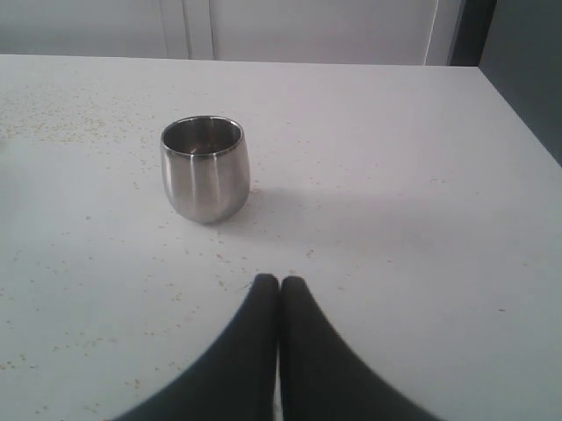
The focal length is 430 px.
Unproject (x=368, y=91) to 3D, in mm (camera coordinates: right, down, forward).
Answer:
(126, -142, 618)

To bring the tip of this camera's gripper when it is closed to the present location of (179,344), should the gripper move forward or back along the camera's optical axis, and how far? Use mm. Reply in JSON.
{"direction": "forward", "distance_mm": 175}

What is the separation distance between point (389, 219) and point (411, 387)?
0.16 m

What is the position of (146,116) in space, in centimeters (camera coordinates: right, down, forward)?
(-17.2, -9.7, 56.0)

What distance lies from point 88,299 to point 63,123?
0.30m

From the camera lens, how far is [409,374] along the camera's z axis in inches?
10.86

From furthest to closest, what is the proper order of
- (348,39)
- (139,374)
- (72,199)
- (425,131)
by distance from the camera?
(348,39) > (425,131) > (72,199) > (139,374)

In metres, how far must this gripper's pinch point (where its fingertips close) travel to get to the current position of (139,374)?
0.20

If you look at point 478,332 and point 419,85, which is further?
point 419,85

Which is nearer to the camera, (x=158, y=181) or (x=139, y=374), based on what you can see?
(x=139, y=374)

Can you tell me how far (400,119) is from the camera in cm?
55.0

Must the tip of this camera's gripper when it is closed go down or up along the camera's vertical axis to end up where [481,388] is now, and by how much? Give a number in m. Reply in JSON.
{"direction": "down", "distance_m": 0.089}

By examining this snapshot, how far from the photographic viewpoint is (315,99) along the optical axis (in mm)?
600

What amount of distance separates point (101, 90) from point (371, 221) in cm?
44.3

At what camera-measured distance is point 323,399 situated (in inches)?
2.54

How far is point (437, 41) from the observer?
83.2cm

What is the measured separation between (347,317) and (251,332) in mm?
241

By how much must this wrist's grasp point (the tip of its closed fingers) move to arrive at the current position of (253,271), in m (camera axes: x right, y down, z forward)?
(-0.021, 0.032, 0.227)

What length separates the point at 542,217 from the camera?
39.6 cm

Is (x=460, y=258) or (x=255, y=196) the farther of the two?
(x=255, y=196)

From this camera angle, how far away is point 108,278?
0.34 m

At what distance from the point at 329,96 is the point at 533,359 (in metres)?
0.41

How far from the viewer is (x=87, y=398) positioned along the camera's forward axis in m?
0.27

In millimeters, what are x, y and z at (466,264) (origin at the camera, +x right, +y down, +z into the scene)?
(151, 59, 352)

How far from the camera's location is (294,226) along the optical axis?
0.39m

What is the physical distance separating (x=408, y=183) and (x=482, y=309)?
0.16 meters

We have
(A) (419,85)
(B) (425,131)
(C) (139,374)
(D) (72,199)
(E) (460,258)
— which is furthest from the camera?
(A) (419,85)
